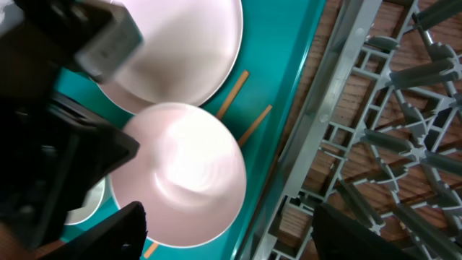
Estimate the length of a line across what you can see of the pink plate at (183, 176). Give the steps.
Real size ≈ 12.4 cm
Edge pixels: (159, 243), (201, 109)
Size in pixels = √((201 − 159)² + (243 − 109)²) = 140 px
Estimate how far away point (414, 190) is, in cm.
22.0
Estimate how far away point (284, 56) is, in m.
0.24
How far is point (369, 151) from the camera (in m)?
0.23
